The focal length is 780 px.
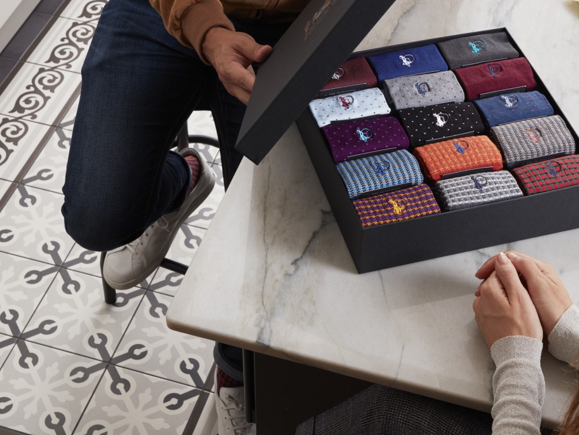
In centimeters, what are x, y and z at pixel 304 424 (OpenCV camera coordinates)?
(2, 27, 102)

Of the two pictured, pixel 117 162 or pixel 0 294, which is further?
pixel 0 294

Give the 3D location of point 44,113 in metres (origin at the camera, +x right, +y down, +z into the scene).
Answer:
(-0.67, -0.28, 2.14)

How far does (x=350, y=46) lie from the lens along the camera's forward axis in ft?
2.73

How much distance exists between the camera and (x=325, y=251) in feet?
3.07

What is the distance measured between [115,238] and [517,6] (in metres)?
0.80

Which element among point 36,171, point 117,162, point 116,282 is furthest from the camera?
point 36,171

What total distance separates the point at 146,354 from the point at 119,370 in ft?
0.22

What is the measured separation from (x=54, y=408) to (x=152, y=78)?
72 centimetres

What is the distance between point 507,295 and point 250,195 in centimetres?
34

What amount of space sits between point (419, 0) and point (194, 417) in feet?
3.05

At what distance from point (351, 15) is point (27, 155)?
1447 mm

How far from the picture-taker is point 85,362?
5.50 feet

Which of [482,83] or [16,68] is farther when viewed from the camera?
[16,68]

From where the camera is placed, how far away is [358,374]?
0.84m

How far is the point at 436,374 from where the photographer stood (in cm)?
83

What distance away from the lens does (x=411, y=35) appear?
3.95 ft

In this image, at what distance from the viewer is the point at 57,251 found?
1.86m

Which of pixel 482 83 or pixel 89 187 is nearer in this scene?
pixel 482 83

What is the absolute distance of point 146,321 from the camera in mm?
1753

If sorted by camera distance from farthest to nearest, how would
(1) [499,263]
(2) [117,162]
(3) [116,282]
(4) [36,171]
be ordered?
(4) [36,171] > (3) [116,282] > (2) [117,162] > (1) [499,263]

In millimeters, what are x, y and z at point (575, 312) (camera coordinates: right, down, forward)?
(303, 100, 829)

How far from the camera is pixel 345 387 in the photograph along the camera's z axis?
1059 mm
